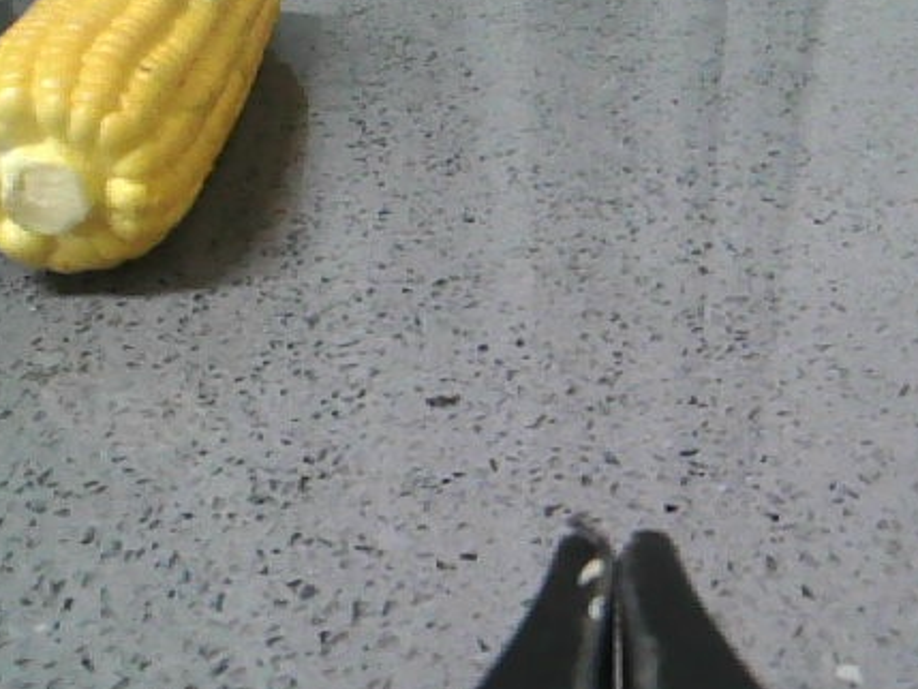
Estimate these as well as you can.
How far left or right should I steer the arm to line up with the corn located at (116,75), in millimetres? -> left 96 millimetres
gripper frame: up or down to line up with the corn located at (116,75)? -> up
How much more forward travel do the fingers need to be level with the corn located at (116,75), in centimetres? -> 11.3 centimetres
